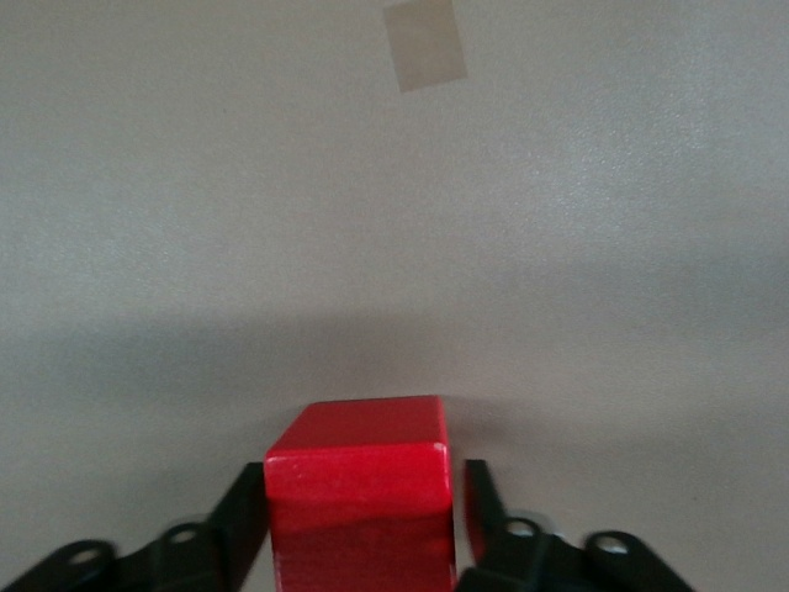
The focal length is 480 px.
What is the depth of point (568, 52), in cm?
16.1
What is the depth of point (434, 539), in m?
0.13
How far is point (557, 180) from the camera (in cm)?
16.4
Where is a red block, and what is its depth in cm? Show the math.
Pixel: (360, 471)
Edge pixels: (268, 500), (451, 493)
Apparent size = √((451 − 268)² + (500 − 493)²) = 183 px
Actual size ≈ 4.9 cm
Depth = focal length × actual size ÷ apparent size = 480 × 4.9 ÷ 183 = 12.9 cm
